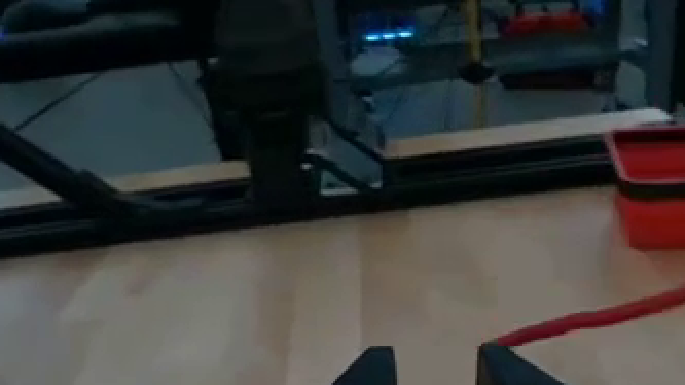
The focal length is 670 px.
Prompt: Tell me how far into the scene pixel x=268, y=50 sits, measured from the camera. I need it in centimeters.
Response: Its depth is about 50.6 centimeters.

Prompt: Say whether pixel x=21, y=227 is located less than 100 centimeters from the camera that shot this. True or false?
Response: True

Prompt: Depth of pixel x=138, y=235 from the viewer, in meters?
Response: Approximately 0.565 meters.

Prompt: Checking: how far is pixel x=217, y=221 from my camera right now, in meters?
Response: 0.561 meters.

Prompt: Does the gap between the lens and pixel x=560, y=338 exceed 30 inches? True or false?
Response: False

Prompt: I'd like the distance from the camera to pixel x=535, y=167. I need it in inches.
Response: About 22.0 inches.

